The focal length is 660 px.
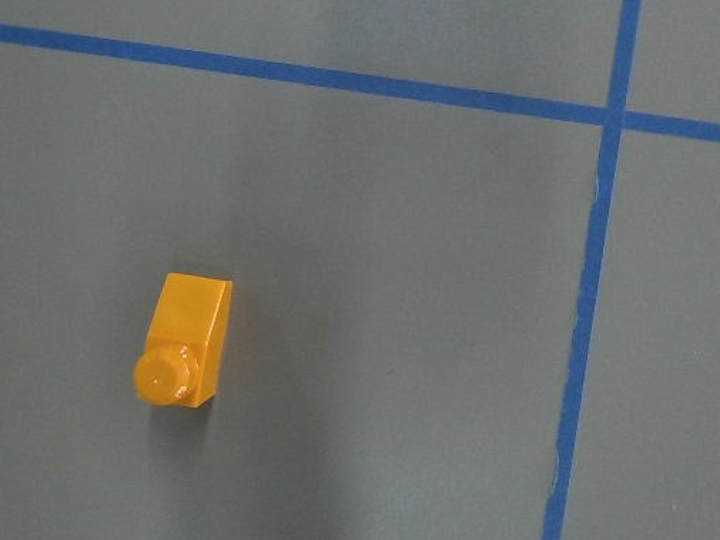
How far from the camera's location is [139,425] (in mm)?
359

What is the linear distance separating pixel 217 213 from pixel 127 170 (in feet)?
0.182

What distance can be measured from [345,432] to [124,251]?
157 mm

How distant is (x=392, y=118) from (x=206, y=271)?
0.132 m

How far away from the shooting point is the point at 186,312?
12.98 inches

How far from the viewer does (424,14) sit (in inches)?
14.23

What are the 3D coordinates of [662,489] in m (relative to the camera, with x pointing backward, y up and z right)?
(-0.358, -0.117, 0.161)

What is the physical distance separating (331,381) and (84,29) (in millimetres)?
239

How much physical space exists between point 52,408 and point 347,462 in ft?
0.541

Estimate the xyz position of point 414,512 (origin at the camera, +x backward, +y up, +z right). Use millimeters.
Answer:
(-358, -131, 29)

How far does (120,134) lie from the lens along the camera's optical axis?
361 millimetres

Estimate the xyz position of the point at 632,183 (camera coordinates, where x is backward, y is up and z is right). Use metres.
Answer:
(-0.360, 0.047, 0.147)

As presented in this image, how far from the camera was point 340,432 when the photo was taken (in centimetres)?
35.9

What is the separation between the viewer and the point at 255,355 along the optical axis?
360mm

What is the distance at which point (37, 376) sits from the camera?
1.180 feet

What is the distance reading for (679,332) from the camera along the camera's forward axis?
0.359 m

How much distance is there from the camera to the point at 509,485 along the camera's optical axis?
1.176 ft

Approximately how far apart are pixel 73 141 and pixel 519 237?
0.252 meters
